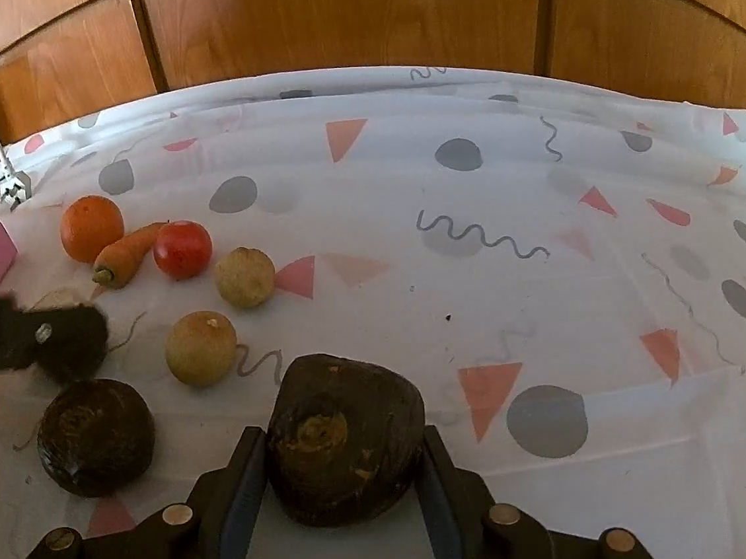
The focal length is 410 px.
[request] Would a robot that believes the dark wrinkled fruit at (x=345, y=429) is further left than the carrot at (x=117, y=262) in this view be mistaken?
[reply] Yes.
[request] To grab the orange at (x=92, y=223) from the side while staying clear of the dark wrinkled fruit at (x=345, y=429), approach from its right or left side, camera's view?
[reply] Left.
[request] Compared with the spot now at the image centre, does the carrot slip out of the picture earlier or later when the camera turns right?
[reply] Earlier.
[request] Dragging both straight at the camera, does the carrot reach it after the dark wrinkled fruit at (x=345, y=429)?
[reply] Yes.
